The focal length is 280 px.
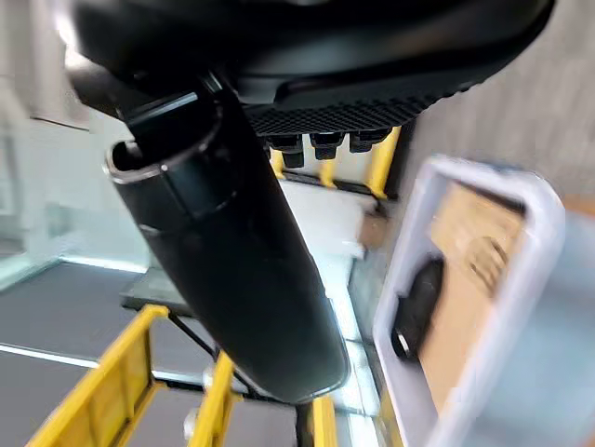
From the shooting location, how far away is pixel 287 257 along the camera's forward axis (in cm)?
6.3

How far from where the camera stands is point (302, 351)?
0.241 feet

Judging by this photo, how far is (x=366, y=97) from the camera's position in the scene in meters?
0.057

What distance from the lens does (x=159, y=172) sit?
4.7 cm

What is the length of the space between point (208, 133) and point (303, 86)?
0.74 inches

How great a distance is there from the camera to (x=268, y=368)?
7.3 cm

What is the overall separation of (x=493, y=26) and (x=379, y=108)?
0.023 meters

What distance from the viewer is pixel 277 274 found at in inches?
2.46

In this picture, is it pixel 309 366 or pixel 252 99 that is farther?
pixel 309 366

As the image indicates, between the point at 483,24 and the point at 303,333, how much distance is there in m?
0.072

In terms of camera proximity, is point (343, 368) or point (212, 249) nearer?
point (212, 249)

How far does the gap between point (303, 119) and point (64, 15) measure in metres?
0.045

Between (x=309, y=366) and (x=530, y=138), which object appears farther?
(x=530, y=138)

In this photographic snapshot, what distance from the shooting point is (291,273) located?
0.064m

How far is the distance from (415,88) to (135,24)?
0.048 metres

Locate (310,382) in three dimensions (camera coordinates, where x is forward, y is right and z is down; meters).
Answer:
(0.078, 0.004, 0.042)

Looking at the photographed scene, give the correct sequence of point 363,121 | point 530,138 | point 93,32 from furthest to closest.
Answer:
1. point 530,138
2. point 363,121
3. point 93,32

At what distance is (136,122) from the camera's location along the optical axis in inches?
1.87

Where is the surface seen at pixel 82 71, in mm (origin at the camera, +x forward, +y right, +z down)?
(48, -37, -27)

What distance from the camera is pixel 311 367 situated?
76 mm

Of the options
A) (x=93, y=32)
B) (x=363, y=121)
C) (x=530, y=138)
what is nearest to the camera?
(x=93, y=32)

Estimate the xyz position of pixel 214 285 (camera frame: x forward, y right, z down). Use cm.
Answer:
(5.9, -1.7, 1.1)

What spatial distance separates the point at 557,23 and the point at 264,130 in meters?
1.304
